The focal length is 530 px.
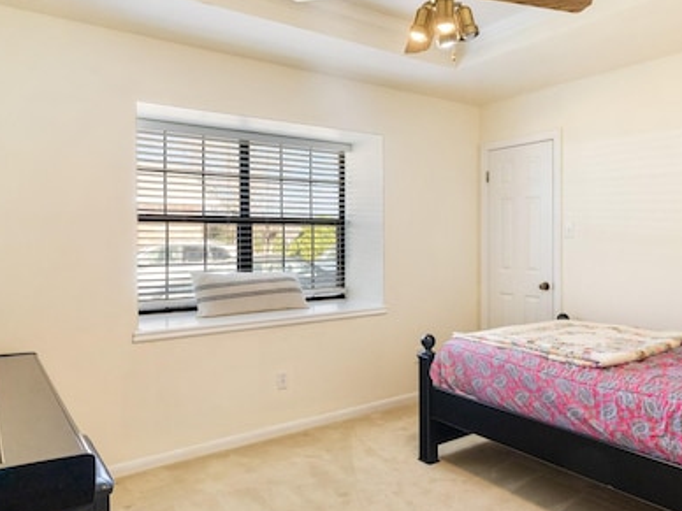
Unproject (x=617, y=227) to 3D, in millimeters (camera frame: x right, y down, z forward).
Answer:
(1854, -186, 3545)

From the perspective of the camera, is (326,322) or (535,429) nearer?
(535,429)

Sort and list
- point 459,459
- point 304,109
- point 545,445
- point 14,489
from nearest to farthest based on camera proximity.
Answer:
1. point 14,489
2. point 545,445
3. point 459,459
4. point 304,109

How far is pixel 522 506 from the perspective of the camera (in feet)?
7.95

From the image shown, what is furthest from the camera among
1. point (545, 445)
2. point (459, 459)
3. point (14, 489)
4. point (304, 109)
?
point (304, 109)

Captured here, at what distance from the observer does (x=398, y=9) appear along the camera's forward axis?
302cm

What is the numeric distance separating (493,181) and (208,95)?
2375 mm

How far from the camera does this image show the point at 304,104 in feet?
11.5

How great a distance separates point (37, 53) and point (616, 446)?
125 inches

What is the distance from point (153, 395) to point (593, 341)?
2.37 metres

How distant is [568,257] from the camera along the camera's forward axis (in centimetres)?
382

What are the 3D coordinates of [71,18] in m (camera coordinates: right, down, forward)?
(-1.35, -1.18, 2.67)

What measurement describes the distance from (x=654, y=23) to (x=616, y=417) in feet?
6.74

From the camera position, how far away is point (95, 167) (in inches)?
109

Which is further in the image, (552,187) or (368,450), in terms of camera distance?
(552,187)

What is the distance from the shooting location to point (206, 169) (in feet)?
11.9

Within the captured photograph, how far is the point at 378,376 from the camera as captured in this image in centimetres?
385

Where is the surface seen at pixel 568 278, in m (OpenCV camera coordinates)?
(1.64, 0.17, 3.82)

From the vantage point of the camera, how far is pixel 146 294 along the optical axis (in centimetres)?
342

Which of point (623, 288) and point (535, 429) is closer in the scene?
point (535, 429)

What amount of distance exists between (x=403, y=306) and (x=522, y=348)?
4.73ft

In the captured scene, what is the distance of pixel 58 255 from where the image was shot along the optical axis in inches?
105

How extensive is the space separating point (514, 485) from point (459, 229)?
217 cm
